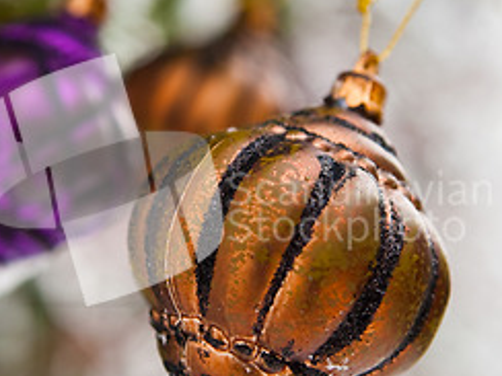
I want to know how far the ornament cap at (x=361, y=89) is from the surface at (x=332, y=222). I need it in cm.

4.1 centimetres

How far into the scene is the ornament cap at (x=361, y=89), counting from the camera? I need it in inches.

6.9 inches

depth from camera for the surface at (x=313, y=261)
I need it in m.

0.144 metres

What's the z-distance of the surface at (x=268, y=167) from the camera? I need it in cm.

14.8 centimetres

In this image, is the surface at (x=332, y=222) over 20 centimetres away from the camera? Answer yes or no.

no

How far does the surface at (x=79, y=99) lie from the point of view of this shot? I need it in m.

0.186 metres

